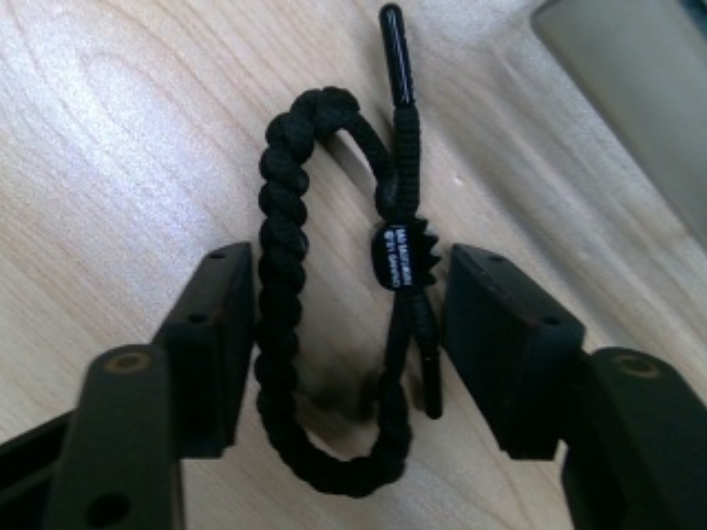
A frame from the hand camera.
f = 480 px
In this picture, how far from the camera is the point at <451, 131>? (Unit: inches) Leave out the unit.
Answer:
4.0
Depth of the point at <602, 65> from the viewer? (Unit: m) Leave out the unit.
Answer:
0.099
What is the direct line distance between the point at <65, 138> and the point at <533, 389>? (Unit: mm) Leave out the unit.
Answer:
102
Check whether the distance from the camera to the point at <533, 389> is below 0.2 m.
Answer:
yes
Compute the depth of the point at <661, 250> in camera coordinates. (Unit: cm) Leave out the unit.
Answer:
11.0
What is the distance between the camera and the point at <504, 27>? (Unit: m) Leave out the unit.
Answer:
0.097
